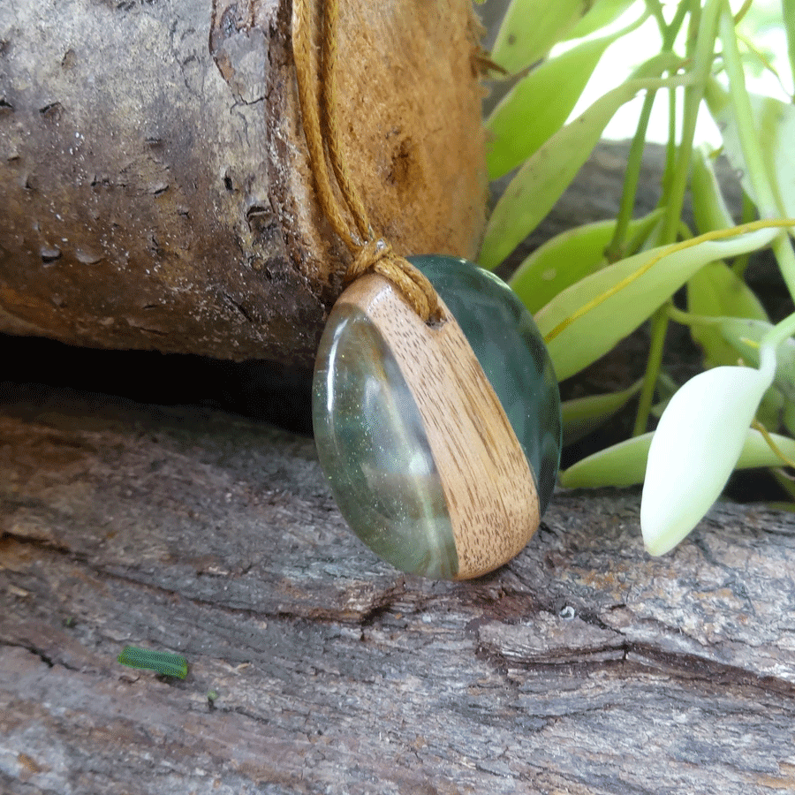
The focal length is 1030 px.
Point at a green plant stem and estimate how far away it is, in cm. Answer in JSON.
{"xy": [639, 140], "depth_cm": 16.3}
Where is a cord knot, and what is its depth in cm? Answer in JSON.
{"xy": [397, 276], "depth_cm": 11.6}
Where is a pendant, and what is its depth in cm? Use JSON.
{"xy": [437, 420], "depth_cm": 11.5}
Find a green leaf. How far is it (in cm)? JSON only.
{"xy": [625, 298], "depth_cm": 13.7}
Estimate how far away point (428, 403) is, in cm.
11.5
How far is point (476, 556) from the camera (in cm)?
12.0
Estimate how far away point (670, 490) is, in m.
0.115
